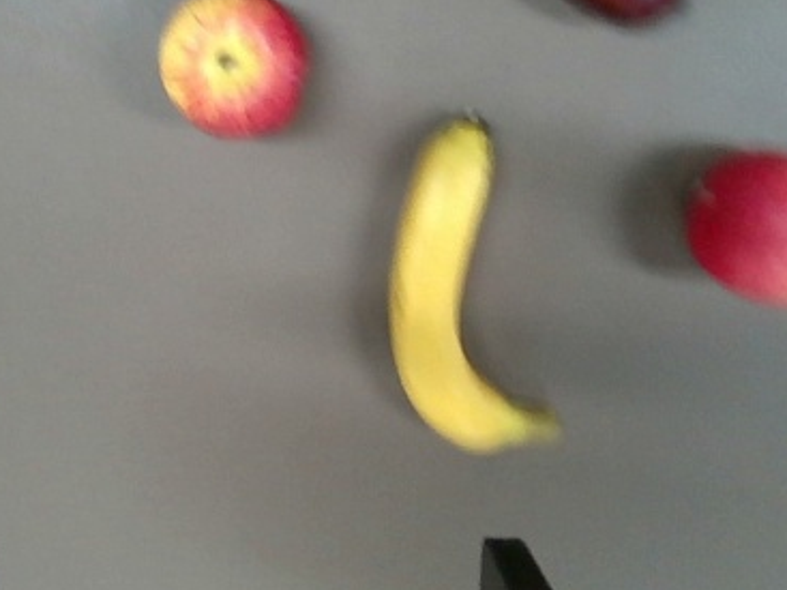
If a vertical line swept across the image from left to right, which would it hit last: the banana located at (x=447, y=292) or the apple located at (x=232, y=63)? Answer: the banana
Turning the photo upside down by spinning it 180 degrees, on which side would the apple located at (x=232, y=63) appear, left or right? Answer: right
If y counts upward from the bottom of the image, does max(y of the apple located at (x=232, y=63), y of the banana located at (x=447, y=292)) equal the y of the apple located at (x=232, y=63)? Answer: yes
